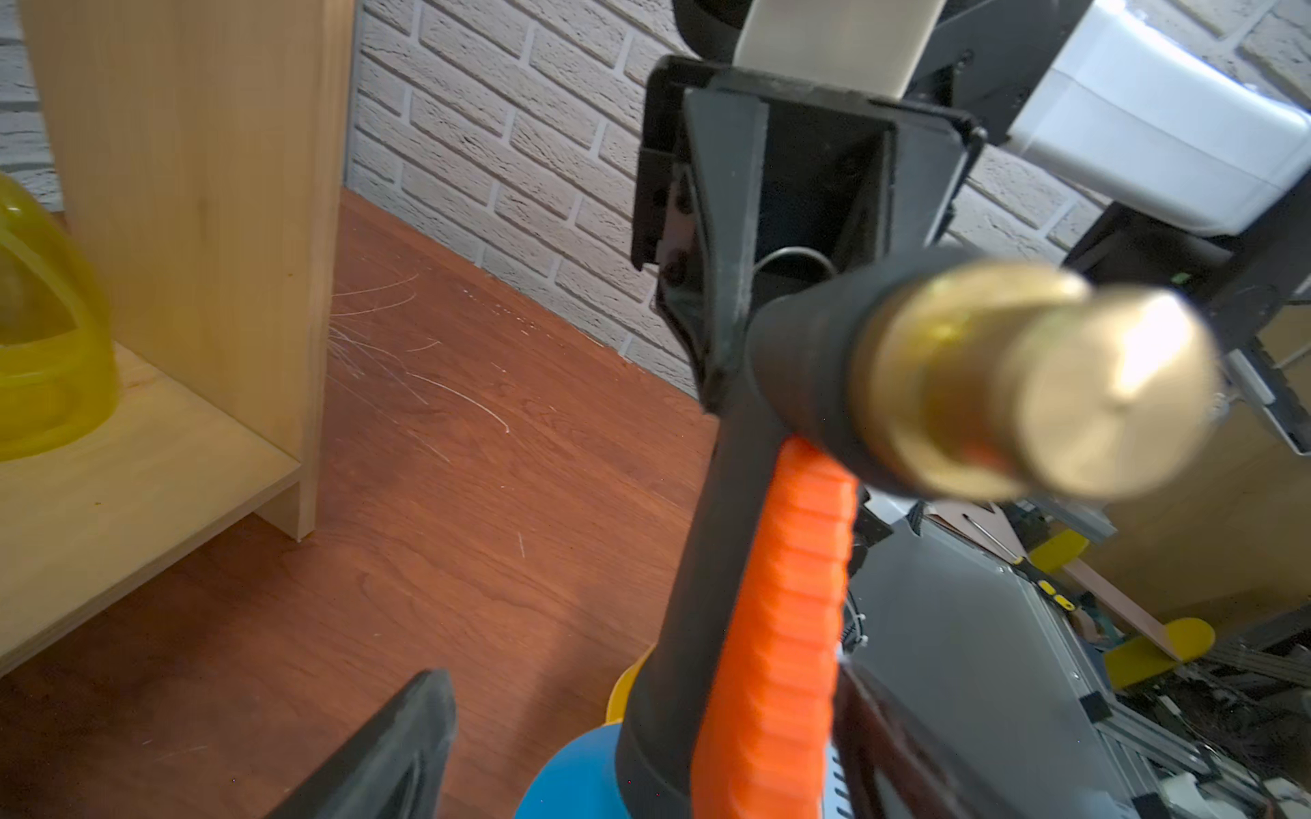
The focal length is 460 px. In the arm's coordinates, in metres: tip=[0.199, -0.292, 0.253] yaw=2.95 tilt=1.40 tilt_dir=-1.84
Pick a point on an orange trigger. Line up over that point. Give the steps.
Orange trigger: pixel (780, 603)
Where the gripper would land: (645, 683)
Gap right in the picture ≈ 0.007 m
Gap up in the picture ≈ -0.002 m
Picture right, in the arm's axes = (cos(yaw), sin(yaw)) = (cos(2.95), sin(2.95)) = (-0.982, 0.190)
Picture up, in the arm's axes = (-sin(yaw), cos(yaw)) = (-0.190, -0.982)
Move = gap right · picture right + gap up · picture up = 0.007 · (-0.982, 0.190) + (-0.002) · (-0.190, -0.982) = (-0.006, 0.003) m
Target = tip + move = (0.199, -0.292) + (-0.006, 0.003) = (0.193, -0.289) m
Distance to move = √((-0.006)² + 0.003²) = 0.007 m
Lined up before the move (within 0.02 m)? 0.007 < 0.02, so yes
